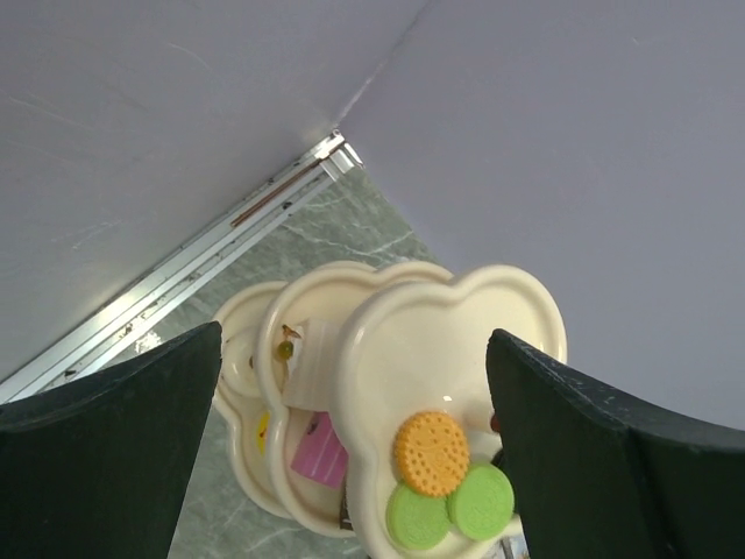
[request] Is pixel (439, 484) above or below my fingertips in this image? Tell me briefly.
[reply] In the image, pixel (439, 484) is below the fingertips.
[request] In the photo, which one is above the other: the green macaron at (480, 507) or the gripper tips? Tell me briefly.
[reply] The gripper tips appear above the green macaron at (480, 507) in the photo.
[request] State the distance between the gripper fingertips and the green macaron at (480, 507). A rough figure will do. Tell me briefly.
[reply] The distance separating the green macaron at (480, 507) from the fingertips is 7in.
